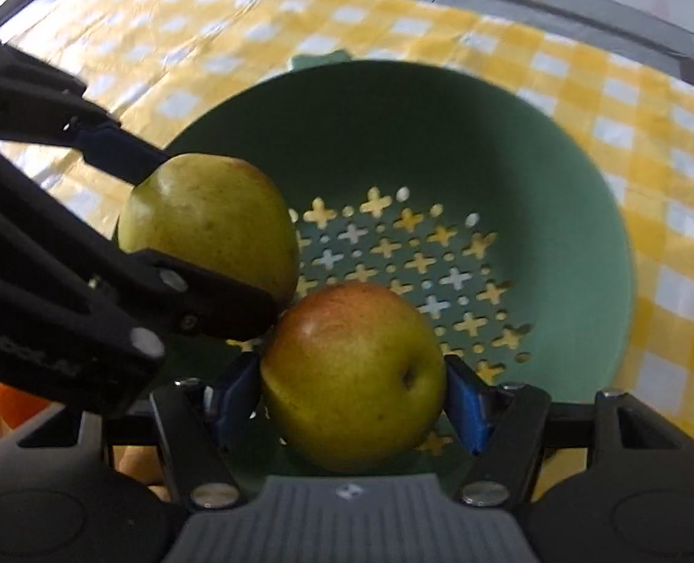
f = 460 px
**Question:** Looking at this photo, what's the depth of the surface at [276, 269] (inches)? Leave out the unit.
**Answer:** 5.9

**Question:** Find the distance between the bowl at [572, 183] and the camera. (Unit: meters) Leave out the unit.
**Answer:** 0.180

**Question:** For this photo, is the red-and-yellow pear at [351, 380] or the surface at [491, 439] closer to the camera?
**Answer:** surface at [491, 439]

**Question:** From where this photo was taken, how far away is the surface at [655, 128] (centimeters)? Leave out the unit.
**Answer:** 28.4

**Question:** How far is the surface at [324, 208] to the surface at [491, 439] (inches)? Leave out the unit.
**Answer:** 7.4

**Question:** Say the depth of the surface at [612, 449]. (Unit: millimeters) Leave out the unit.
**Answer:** 66

